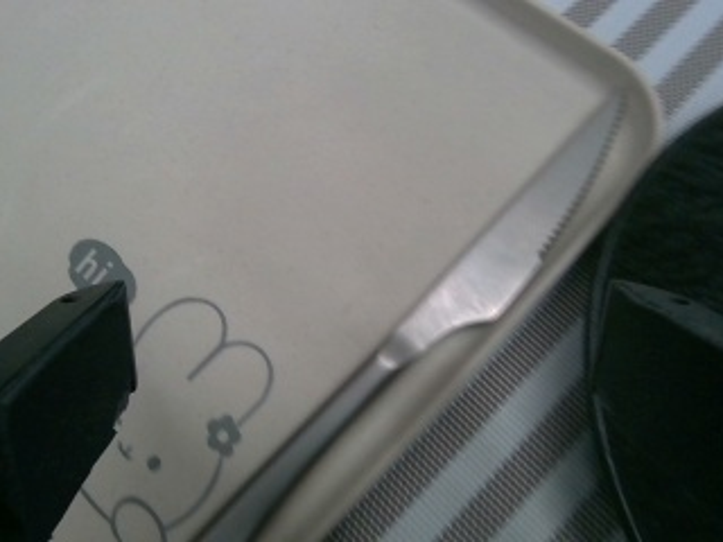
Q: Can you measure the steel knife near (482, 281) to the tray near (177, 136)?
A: 12.6 cm
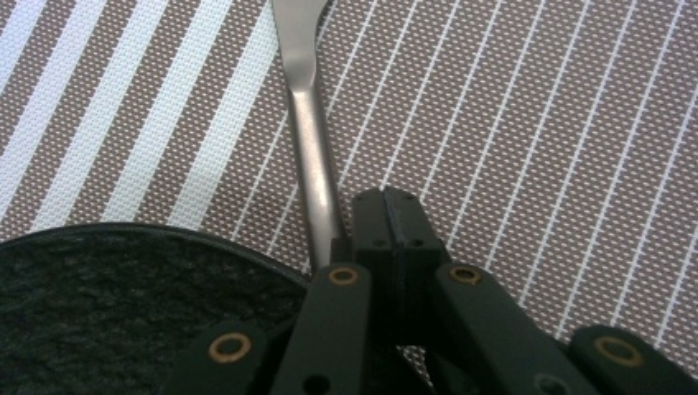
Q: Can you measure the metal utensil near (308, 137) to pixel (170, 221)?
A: 5.4 cm
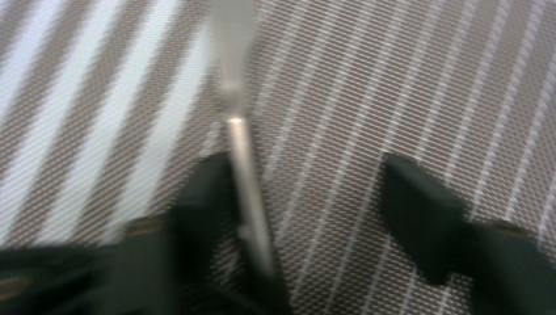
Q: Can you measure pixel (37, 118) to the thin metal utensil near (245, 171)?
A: 9.0 cm
